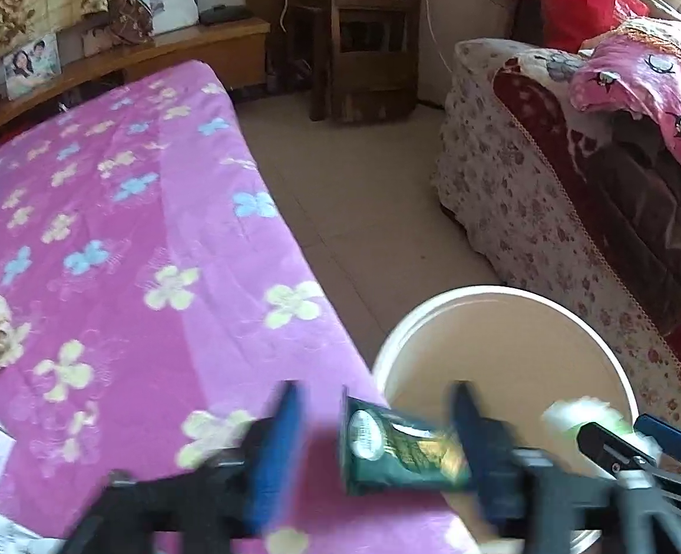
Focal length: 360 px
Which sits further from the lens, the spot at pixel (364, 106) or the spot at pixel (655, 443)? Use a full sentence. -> Of the spot at pixel (655, 443) and the spot at pixel (364, 106), the more remote from the camera is the spot at pixel (364, 106).
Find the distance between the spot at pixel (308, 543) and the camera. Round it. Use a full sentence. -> The spot at pixel (308, 543) lies at roughly 13 centimetres from the camera.
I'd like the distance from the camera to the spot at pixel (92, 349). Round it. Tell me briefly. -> The spot at pixel (92, 349) sits 19 centimetres from the camera.
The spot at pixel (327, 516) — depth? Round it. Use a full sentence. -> The spot at pixel (327, 516) is at a depth of 14 centimetres.
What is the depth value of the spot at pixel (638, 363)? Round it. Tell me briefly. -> The depth of the spot at pixel (638, 363) is 44 centimetres.
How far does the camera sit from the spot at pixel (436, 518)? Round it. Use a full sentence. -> The distance from the camera to the spot at pixel (436, 518) is 14 centimetres.
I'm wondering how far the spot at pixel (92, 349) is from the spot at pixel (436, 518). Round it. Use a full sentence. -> The segment joining the spot at pixel (436, 518) and the spot at pixel (92, 349) has a length of 22 centimetres.
